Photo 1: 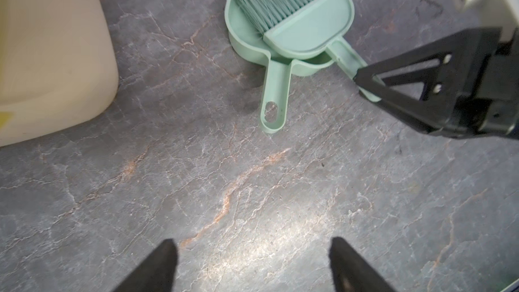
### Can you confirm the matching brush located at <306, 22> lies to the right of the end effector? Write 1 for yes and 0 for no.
1

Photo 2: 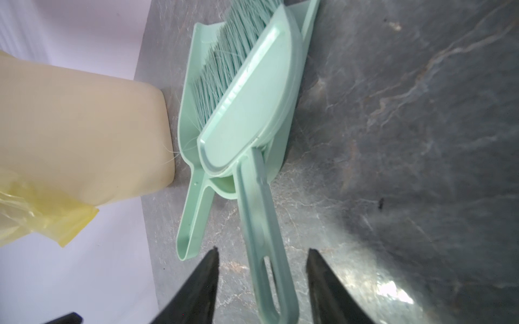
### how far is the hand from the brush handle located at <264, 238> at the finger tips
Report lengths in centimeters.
1.4 centimeters

